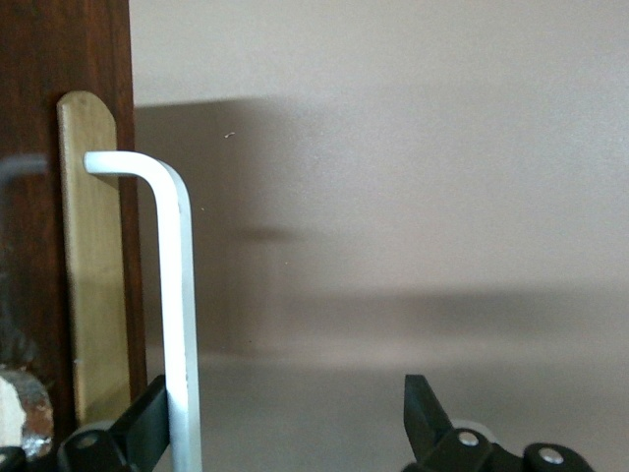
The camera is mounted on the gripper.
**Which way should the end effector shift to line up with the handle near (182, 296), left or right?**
left

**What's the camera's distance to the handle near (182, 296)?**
0.128 metres

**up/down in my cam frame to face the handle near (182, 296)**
up

